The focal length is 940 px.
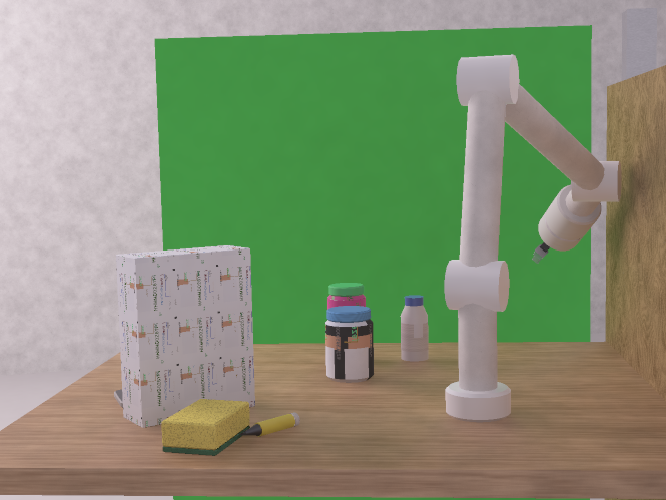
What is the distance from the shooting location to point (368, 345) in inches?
53.77

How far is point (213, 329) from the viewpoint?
120.5cm

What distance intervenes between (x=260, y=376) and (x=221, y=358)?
0.213m

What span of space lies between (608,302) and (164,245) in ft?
2.922

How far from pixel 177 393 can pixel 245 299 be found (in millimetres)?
148

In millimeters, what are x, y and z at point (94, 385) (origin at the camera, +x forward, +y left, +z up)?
(1388, 348, -198)

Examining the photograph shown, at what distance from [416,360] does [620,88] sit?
534 millimetres

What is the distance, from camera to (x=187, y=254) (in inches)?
46.36

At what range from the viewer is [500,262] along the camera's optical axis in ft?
3.760

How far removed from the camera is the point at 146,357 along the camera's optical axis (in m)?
1.156

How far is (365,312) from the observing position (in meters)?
1.362

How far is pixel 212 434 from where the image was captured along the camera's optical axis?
1.041 metres

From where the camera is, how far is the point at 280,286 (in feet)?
6.338

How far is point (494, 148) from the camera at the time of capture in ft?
3.834

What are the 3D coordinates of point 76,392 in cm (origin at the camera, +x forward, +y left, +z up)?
(134.9, 36.4, -20.2)

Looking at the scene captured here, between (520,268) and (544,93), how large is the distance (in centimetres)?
34.7

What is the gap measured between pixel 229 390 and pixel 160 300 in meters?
0.156

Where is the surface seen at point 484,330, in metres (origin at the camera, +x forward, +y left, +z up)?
(1.149, -0.184, -0.098)
